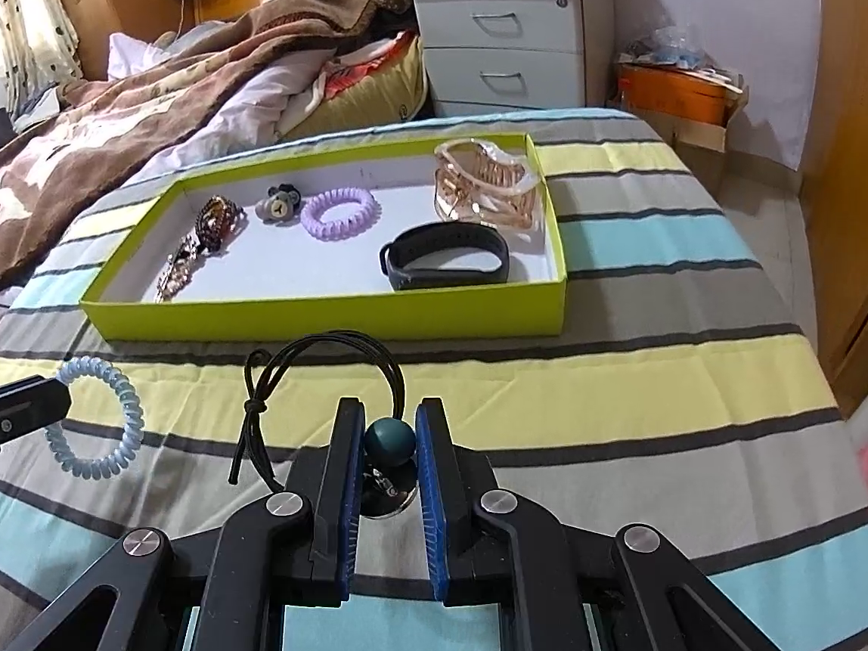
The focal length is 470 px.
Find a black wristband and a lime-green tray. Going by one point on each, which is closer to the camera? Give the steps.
Black wristband: at (432, 237), depth ≈ 25.1 cm
Lime-green tray: at (516, 305), depth ≈ 19.2 cm
Compare the depths: 19.2 < 25.1
Answer: lime-green tray
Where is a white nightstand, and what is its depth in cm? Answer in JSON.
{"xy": [508, 39], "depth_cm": 85.9}
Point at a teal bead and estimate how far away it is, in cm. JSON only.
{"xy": [390, 442], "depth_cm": 10.7}
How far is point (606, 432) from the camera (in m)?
0.162
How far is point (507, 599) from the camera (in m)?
0.060
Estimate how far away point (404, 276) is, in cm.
22.3
